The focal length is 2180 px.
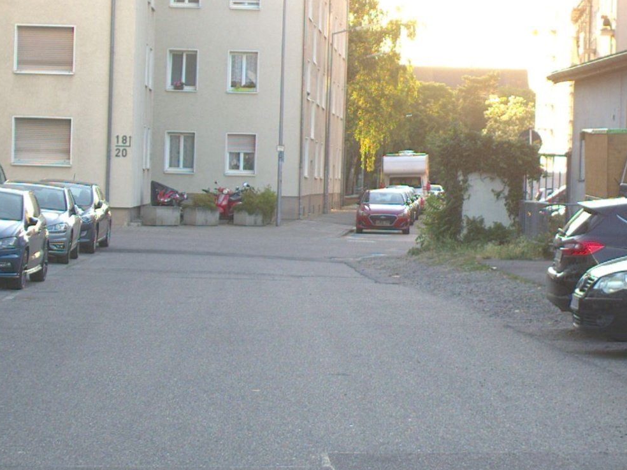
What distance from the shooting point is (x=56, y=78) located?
65660 millimetres

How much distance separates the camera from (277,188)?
71448 millimetres

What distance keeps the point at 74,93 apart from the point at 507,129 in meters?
21.4

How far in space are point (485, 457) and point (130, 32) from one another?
5435 centimetres

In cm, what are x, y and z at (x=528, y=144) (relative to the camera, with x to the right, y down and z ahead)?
(472, -197, 4792)

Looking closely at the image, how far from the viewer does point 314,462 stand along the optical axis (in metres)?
12.0

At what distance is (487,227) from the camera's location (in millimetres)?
47983

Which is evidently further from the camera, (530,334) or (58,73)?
(58,73)

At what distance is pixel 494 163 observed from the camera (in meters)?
47.8

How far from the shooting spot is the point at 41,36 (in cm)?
6591

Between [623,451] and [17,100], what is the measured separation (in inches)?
2143

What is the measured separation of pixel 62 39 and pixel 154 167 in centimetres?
480

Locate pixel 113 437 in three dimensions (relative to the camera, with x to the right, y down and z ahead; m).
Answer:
(-1.19, 1.20, 12.99)

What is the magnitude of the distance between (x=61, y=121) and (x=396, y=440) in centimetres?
5387

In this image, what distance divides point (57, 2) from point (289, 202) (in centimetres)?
1218

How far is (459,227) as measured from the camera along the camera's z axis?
158ft

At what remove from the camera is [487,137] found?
4786 centimetres

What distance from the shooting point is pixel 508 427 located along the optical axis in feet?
45.0

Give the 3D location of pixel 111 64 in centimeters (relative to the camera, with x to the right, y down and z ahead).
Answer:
(-609, -511, 6566)
